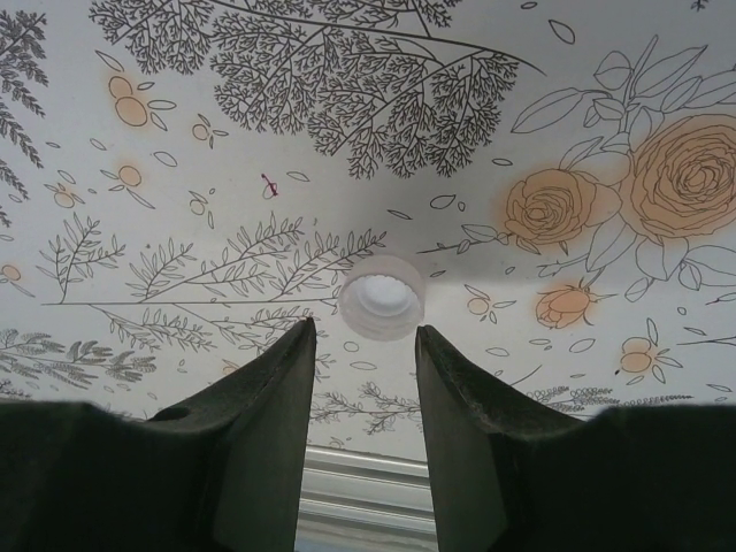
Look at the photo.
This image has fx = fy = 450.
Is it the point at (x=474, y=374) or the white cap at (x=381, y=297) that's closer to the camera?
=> The point at (x=474, y=374)
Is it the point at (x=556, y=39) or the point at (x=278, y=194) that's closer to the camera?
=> The point at (x=556, y=39)
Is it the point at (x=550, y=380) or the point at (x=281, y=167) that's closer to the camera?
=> The point at (x=281, y=167)
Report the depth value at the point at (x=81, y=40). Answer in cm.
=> 14.1 centimetres
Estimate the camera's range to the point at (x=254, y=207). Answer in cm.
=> 16.3 centimetres
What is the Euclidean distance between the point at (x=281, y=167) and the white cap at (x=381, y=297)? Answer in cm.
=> 5.9 centimetres
